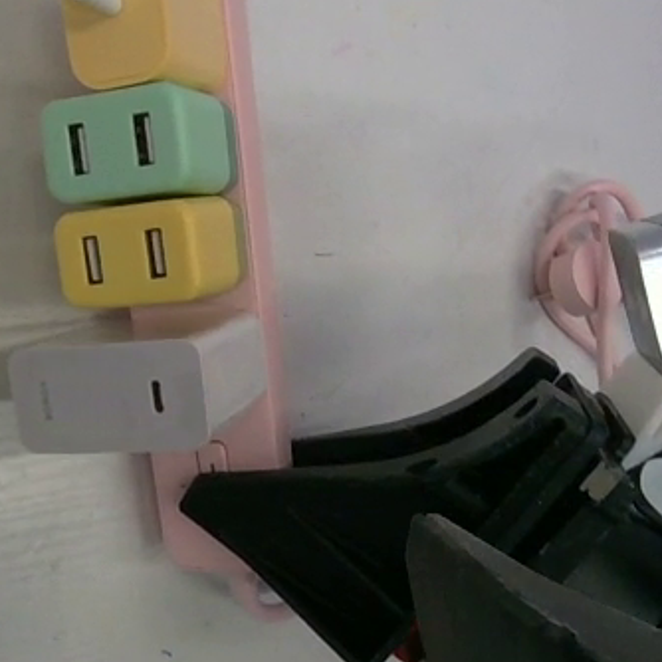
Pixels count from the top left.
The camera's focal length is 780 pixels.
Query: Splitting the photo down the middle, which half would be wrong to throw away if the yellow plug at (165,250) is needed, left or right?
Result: left
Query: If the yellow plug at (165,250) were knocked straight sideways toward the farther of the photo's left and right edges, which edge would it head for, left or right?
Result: right
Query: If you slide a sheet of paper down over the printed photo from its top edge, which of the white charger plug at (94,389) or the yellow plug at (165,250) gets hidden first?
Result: the yellow plug
